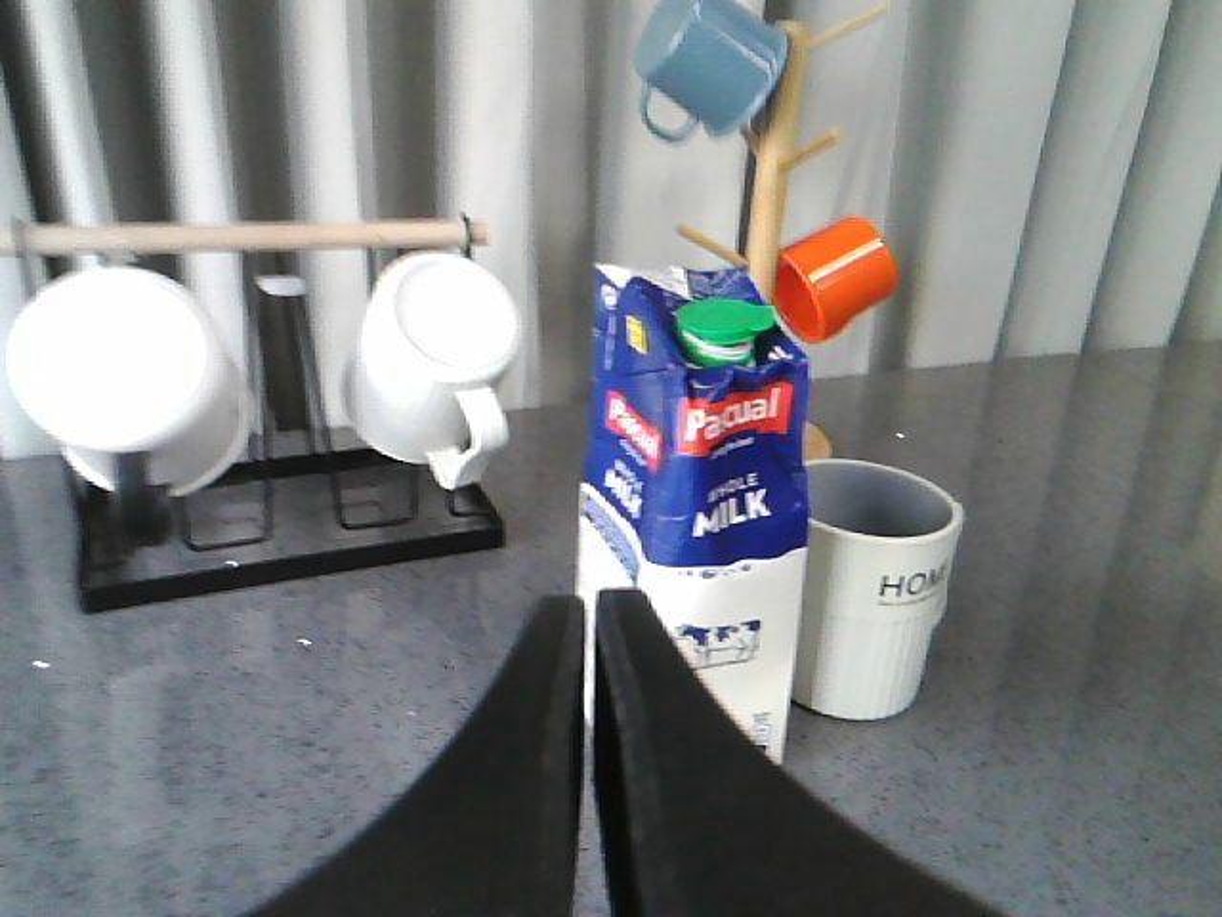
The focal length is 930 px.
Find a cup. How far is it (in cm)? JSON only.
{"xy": [902, 597], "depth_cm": 40.3}
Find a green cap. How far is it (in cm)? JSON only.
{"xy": [718, 325], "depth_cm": 32.1}
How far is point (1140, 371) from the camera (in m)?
0.913
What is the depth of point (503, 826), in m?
0.068
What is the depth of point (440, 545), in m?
0.530
